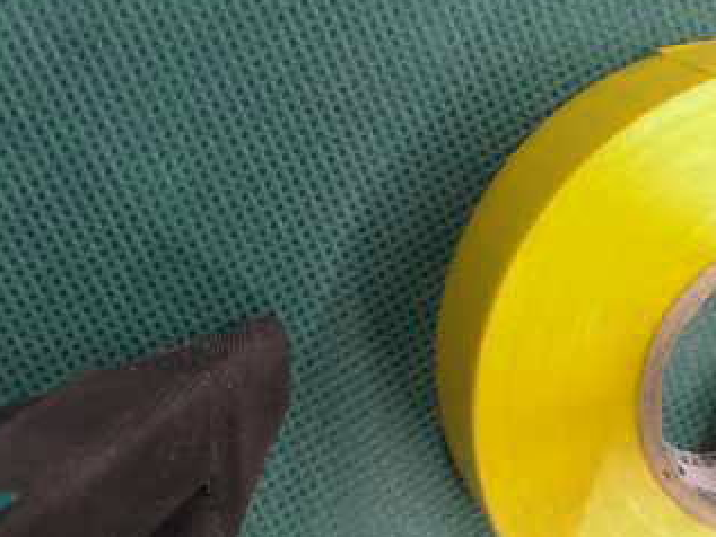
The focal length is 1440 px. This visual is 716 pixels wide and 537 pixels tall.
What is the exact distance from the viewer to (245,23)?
0.523 feet

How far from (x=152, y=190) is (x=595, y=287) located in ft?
0.165

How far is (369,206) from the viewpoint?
16.8 cm

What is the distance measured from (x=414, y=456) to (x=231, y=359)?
0.120 ft

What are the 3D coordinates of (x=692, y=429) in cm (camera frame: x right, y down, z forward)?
(4.4, 2.1, 18.5)

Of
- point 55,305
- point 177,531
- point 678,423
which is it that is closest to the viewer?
point 177,531

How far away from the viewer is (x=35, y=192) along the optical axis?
0.522 feet

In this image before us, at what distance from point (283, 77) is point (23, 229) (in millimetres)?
33

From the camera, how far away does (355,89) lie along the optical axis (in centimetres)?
16.4

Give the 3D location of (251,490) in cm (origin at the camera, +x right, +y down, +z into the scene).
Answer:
(-1.2, 2.5, 16.5)

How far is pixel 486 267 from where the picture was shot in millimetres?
161

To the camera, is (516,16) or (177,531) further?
(516,16)

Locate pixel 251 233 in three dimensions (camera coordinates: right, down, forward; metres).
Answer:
(-0.012, -0.004, 0.166)

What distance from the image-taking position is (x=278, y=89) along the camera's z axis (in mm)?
162

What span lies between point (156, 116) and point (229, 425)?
0.035m

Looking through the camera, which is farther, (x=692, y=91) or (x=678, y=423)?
(x=678, y=423)

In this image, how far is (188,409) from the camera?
5.35 inches

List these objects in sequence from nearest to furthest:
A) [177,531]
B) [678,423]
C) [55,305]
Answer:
1. [177,531]
2. [55,305]
3. [678,423]

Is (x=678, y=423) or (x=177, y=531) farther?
(x=678, y=423)

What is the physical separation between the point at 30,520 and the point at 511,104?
0.283 ft

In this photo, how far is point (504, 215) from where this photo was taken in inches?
6.39

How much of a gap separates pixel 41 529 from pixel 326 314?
6.9 centimetres

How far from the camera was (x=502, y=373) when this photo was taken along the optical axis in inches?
6.19
